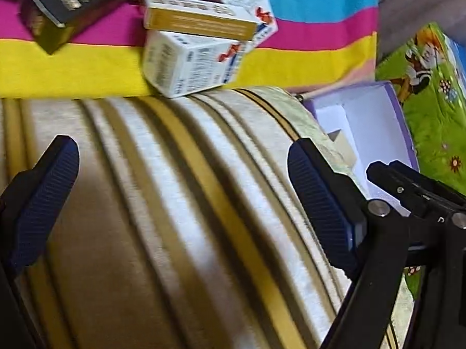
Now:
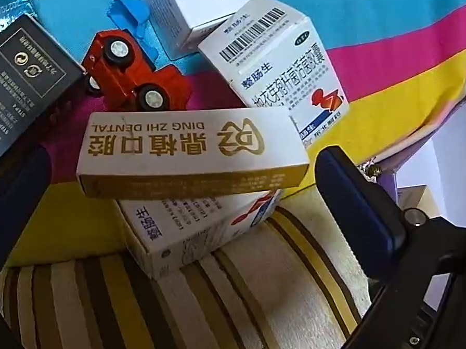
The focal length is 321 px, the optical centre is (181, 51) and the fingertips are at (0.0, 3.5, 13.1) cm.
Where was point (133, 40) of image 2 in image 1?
out of view
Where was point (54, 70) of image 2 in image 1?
out of view
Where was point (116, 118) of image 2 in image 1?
out of view
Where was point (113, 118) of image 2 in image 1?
out of view
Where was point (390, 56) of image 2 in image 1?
[308, 33]
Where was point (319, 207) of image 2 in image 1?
[264, 90]
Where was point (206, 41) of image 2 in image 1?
out of view
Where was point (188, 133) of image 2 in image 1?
[199, 3]
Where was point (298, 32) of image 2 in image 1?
out of view
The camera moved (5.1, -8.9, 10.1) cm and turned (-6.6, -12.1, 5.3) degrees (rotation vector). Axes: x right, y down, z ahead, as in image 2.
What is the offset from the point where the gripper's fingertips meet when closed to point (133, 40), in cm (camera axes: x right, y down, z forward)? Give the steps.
Match in image 1: out of view, so can't triangulate
Depth by eye ≈ 13.8 cm
Right of the camera = (x − centre x) × depth ÷ focal length = (133 − 181) × 13.8 ÷ 321 = -2.1 cm
Down from the camera = (y − centre y) × depth ÷ focal length = (40 − 51) × 13.8 ÷ 321 = -0.5 cm
From the fingertips = (right, down, depth) − fingertips = (-2.1, -0.5, 13.8) − (0.0, 3.5, 13.1) = (-2.1, -4.0, 0.7) cm
Is that point where the fingertips would close? no
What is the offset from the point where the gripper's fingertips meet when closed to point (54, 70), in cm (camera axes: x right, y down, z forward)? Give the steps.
Match in image 1: out of view, so can't triangulate
Depth by eye ≈ 11.5 cm
Right of the camera ≈ -4.8 cm
Down from the camera ≈ 0.7 cm
From the fingertips = (right, down, depth) − fingertips = (-4.8, 0.7, 11.5) − (0.0, 3.5, 13.1) = (-4.8, -2.8, -1.6) cm
Is that point where the fingertips would close? no
